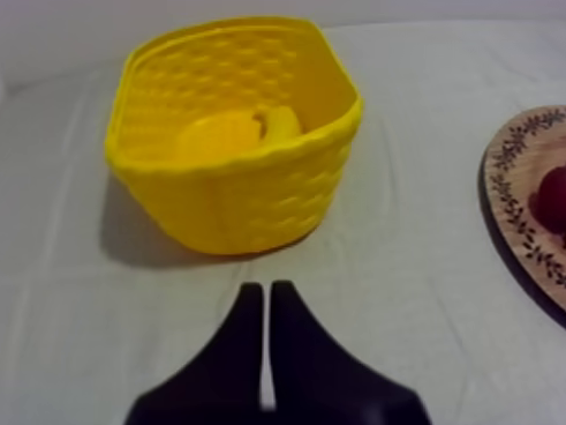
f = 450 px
Could you figure out which of pixel (522, 356) and pixel (427, 284) is farther away?
=> Pixel (427, 284).
What depth does the camera see pixel (555, 231) at?
=> Close to 351 mm.
Checking: how far is the yellow basket at (240, 196) from my camera right now? Write 'None' for anything that's not in the picture.
=> Looks like 306 mm.
